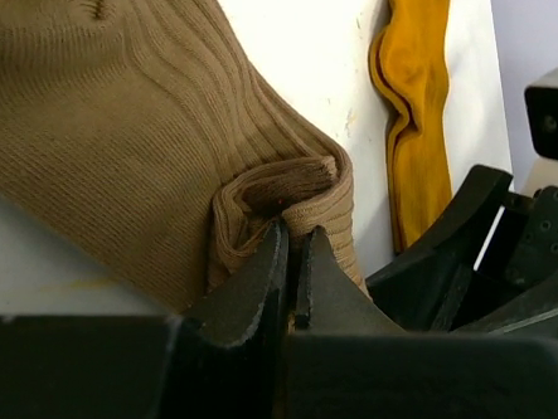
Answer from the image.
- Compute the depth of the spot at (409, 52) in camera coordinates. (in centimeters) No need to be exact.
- It's 26 centimeters away.
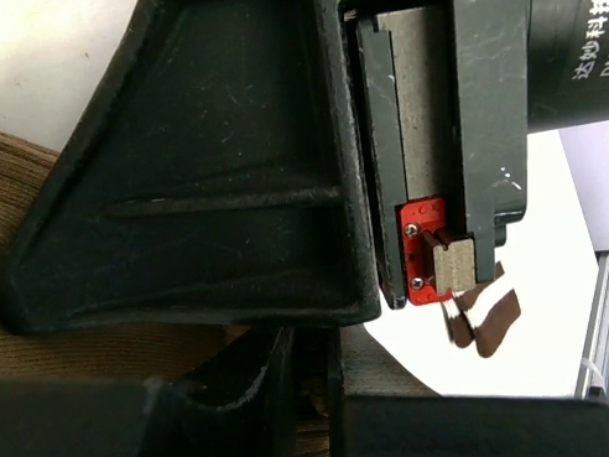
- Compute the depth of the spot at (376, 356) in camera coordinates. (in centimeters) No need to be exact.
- It's 9 centimeters away.
